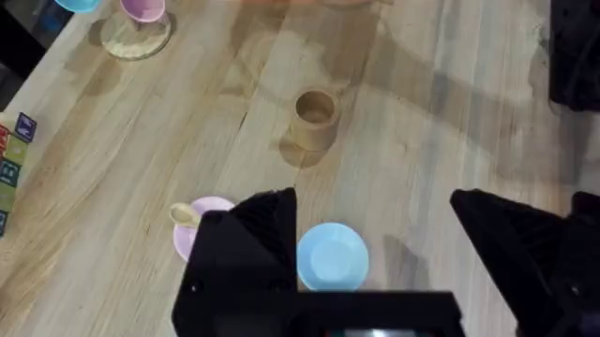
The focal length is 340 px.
<question>Point (121, 283) closer than 0.9 m to the lens? Answer yes or no.</question>
<answer>yes</answer>
<question>At what distance from the camera does point (245, 142) appear? Answer in a sentence.</question>
<answer>The distance from the camera to point (245, 142) is 0.432 m.</answer>
<question>How far away from the viewer does point (172, 73) sit? Answer in a sentence.</question>
<answer>From the lens, point (172, 73) is about 0.475 m away.</answer>
<question>Give me the range from the camera to point (76, 248). Answer in a sentence.</question>
<answer>The range from the camera to point (76, 248) is 0.383 m.</answer>
<question>How far is point (151, 215) from me, looking through this camera? Answer in a sentence.</question>
<answer>The z-distance from the camera to point (151, 215) is 0.397 m.</answer>
<question>Point (205, 65) or point (244, 304): which one is farther away from the camera? Answer in a sentence.</question>
<answer>Of point (205, 65) and point (244, 304), the camera is farther from point (205, 65).</answer>
